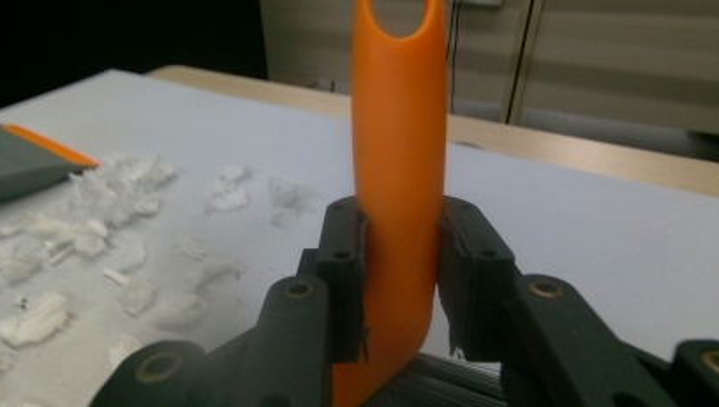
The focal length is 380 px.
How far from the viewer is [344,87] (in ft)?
6.73

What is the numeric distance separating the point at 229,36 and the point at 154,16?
240 mm

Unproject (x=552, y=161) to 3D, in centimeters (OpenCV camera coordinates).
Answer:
(18.8, -4.1, 37.0)

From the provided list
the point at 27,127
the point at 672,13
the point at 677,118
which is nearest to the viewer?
the point at 27,127

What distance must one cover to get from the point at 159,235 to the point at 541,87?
4.499 feet

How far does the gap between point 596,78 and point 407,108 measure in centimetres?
143.4

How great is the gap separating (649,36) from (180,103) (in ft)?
4.27

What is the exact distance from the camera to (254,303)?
23.1 centimetres

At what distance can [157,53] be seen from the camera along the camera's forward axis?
1.09 m

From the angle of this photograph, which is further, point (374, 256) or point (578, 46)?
point (578, 46)

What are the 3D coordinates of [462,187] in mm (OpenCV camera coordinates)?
(85, -13, 317)

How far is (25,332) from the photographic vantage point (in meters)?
0.22

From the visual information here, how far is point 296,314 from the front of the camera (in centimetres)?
6.2

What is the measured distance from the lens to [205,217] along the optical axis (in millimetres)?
298

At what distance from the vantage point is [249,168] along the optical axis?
35.3 cm

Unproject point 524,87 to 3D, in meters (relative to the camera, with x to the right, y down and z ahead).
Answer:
(0.584, -0.412, 1.346)

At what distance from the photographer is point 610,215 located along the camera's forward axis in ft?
0.92

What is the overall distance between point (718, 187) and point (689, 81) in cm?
109.2

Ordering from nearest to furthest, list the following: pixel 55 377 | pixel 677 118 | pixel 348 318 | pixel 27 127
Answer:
pixel 348 318 < pixel 55 377 < pixel 27 127 < pixel 677 118

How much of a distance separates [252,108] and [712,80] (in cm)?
133.6

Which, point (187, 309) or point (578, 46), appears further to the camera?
point (578, 46)

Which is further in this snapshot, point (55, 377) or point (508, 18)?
point (508, 18)

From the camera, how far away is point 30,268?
26.2 cm
